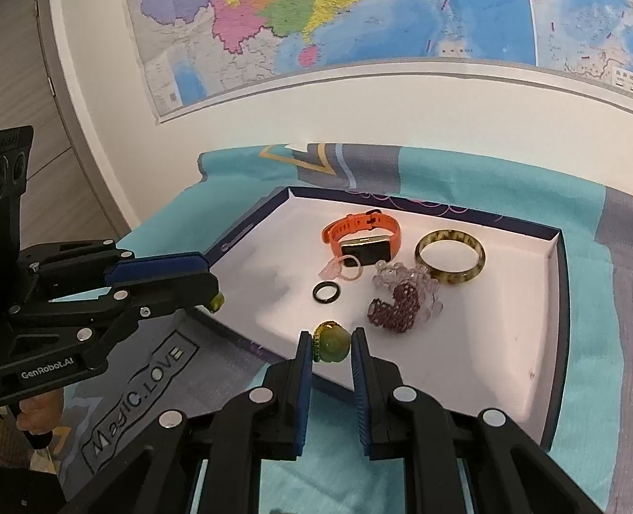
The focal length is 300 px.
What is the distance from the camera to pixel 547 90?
0.190m

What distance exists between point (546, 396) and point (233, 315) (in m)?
0.241

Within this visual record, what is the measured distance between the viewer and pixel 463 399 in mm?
143

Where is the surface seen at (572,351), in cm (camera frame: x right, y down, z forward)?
(17.5, 6.4, 13.6)

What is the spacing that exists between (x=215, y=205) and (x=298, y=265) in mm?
239

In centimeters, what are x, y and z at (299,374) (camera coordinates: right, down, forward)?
(-0.6, 3.8, 8.9)

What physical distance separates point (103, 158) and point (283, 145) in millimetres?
1159

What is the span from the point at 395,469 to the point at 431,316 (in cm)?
10.8

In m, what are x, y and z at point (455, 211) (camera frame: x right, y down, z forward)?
(0.124, -0.042, 0.241)

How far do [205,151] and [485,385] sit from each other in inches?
25.38

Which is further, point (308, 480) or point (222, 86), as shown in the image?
point (222, 86)

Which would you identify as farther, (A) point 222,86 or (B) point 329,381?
(A) point 222,86

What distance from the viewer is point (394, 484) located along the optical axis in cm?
11.7

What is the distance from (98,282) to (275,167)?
36.6cm

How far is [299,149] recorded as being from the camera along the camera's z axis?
0.418 m

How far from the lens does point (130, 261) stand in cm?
13.6

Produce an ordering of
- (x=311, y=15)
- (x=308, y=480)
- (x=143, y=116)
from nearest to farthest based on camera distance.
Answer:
(x=308, y=480), (x=311, y=15), (x=143, y=116)

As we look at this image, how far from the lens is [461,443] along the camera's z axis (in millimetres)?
60

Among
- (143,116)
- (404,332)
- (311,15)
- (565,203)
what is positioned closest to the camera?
(404,332)

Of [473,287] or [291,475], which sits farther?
[473,287]

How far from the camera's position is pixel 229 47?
0.374 meters

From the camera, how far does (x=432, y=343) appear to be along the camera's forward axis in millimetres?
178

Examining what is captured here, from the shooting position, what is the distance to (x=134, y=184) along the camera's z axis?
3.325 ft
